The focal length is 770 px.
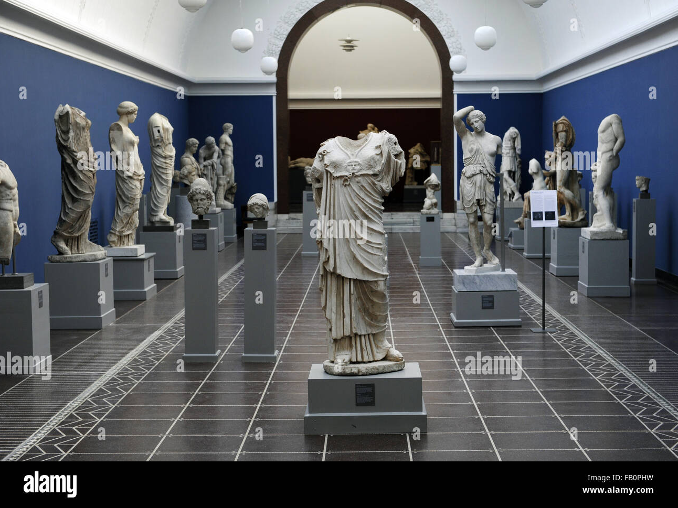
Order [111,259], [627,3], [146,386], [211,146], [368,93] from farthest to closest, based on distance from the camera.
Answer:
[368,93] → [211,146] → [627,3] → [111,259] → [146,386]

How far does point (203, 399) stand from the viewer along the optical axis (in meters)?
7.12

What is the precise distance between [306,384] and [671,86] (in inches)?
362

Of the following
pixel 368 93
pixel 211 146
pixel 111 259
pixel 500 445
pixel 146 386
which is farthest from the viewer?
pixel 368 93

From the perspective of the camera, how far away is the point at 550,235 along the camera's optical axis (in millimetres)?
16050

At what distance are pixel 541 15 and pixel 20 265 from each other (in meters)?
16.1

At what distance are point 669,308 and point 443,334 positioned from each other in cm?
366

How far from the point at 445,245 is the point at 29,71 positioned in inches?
429

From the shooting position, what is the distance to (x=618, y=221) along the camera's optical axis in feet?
53.0

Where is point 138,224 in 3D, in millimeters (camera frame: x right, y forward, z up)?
(-3768, 14404, 553)

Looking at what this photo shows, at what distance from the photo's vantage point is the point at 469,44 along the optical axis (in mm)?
22956

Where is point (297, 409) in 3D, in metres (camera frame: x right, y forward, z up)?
(-0.37, 6.80, -1.38)

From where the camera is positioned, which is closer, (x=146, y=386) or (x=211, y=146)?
(x=146, y=386)

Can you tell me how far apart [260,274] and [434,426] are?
2848 mm

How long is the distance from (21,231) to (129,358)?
3811 millimetres

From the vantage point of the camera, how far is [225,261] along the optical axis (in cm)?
1676

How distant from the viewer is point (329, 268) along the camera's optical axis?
19.8 ft

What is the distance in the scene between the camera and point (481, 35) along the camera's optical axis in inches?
684

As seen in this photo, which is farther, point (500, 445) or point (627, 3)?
point (627, 3)

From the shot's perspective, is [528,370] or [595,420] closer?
[595,420]

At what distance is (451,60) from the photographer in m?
20.7

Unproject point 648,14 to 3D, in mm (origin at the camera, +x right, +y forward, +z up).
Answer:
(5729, 14152, 4424)

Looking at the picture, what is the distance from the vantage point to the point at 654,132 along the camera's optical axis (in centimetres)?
1396
